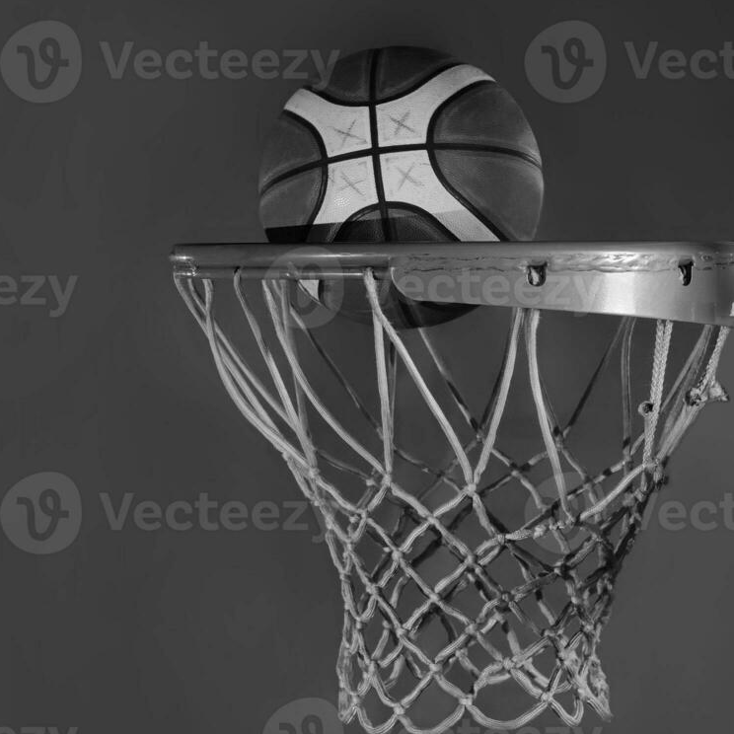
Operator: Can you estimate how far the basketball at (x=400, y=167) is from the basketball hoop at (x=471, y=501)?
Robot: Approximately 0.29 metres.
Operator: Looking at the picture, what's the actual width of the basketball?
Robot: Looks like 0.24 metres.
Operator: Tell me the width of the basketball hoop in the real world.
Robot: 0.42 metres or so.
